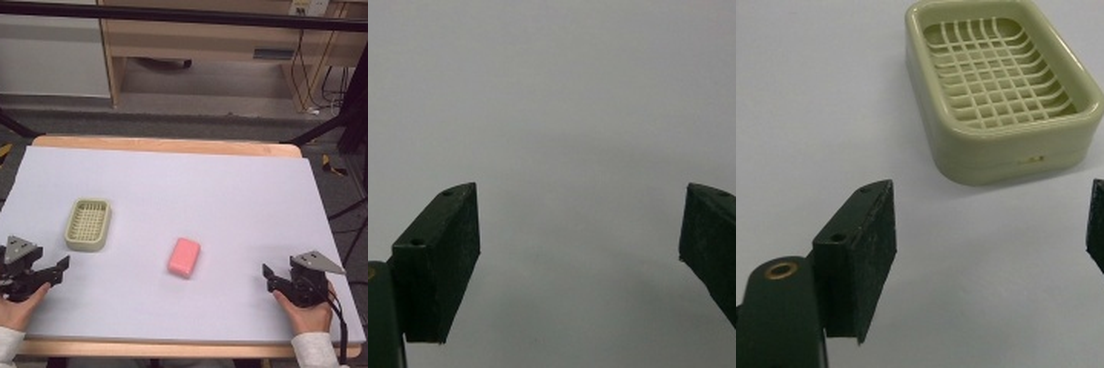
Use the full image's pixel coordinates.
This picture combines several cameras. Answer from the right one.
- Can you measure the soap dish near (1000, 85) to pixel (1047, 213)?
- About 8.1cm, straight-line.
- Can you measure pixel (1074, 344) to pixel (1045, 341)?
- About 1.1cm, straight-line.
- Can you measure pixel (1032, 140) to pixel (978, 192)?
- About 3.7cm, straight-line.
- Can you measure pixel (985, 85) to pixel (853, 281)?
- About 14.8cm, straight-line.
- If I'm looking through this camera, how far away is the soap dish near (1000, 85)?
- I'd say 18.9cm.
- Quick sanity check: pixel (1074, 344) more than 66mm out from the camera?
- yes
